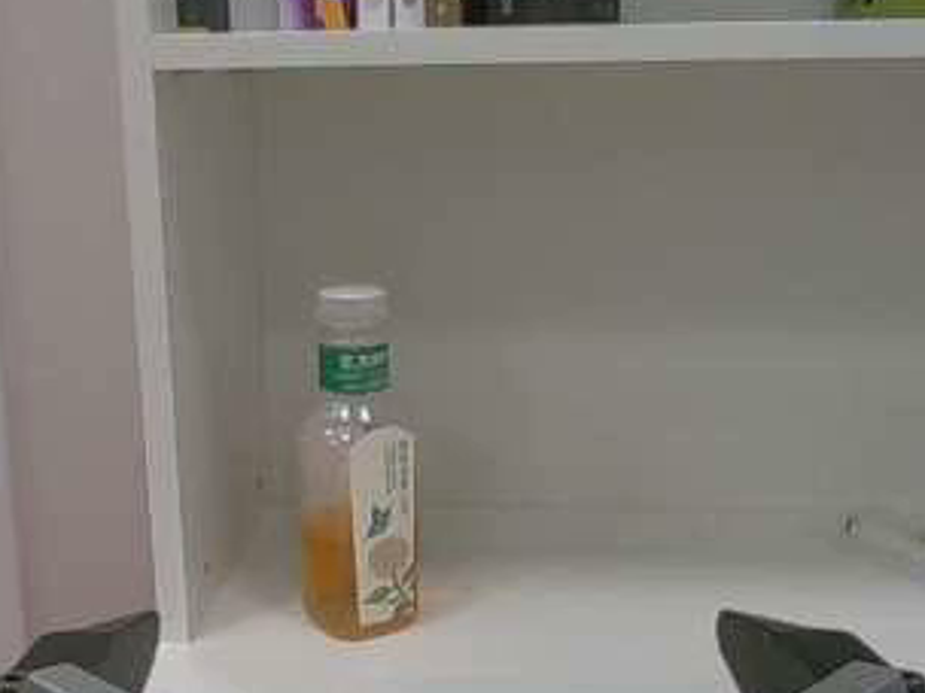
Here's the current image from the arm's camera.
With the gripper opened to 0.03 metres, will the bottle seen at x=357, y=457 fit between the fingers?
No.

